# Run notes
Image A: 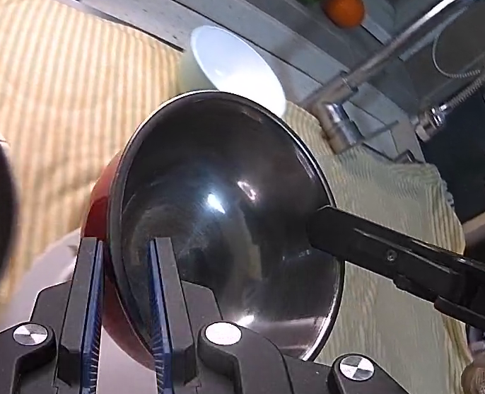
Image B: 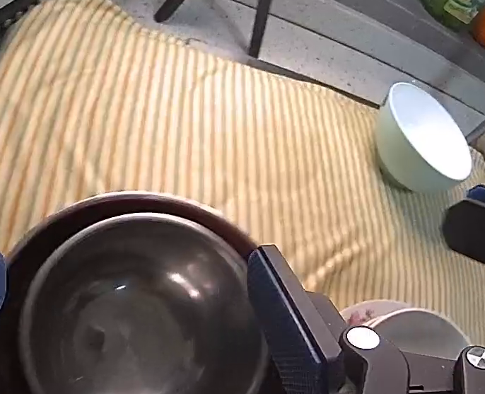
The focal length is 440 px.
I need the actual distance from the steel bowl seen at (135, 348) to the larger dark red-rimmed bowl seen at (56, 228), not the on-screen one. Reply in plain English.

Just about 6.5 cm.

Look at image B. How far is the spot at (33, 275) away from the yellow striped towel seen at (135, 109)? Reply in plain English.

Somewhere around 17.1 cm.

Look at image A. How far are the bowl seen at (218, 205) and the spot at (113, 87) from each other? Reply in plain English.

20.1 cm or so.

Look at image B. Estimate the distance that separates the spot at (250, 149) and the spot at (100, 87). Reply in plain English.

~12.1 cm

